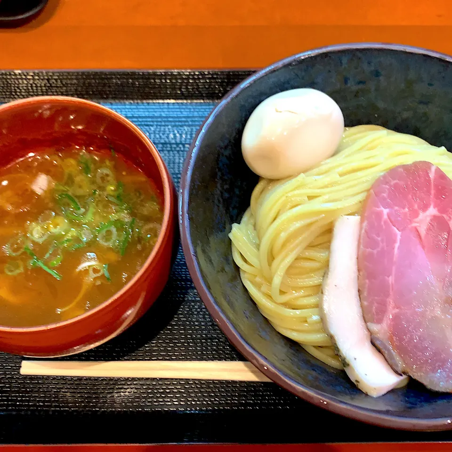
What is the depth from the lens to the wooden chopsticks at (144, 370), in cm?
30.4
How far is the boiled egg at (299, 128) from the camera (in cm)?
30.6
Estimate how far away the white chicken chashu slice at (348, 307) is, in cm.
28.8
